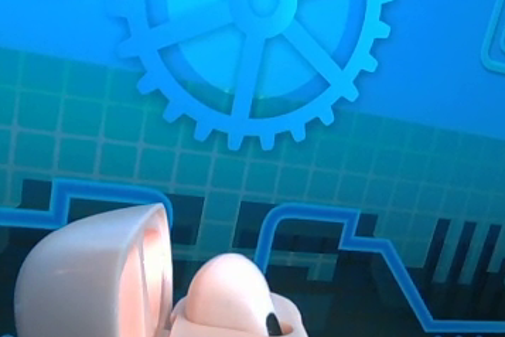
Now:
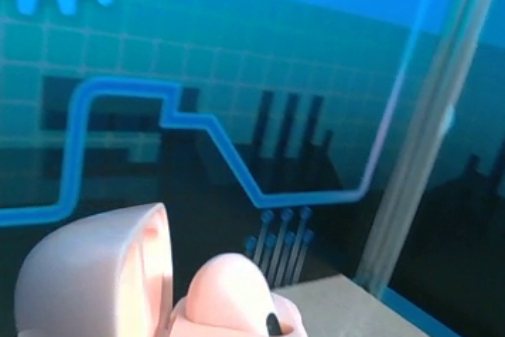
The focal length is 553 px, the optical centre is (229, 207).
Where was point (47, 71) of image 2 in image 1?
[245, 197]
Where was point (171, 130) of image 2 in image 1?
[348, 252]
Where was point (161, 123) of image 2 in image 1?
[340, 246]
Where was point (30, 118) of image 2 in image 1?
[226, 236]
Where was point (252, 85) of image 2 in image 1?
[428, 213]
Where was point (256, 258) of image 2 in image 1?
out of view
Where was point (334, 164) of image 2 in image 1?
out of view
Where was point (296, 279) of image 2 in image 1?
out of view
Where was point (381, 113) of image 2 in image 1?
out of view
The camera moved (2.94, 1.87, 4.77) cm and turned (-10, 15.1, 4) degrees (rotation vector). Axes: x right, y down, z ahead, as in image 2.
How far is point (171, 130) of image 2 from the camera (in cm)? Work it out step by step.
Same point in image 1: (348, 252)
Lens distortion: small
Corrected for the turn = (348, 252) rotated by (10, -15.1, -4) degrees = (200, 152)
Disparity in x = 200 - 171 = 29 px
Pixels from centre = 200 - 229 = -29 px
Depth = (focal length * move right - pixels from centre * move ahead) / disparity = (553 * 2.94 - (-29) * 4.77) / 29 = (1625.82 - (-138.33)) / 29 = 1764.15 / 29 = 60.8 cm
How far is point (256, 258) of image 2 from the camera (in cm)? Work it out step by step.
Same point in image 1: out of view, so can't triangulate
Depth: about 77.9 cm
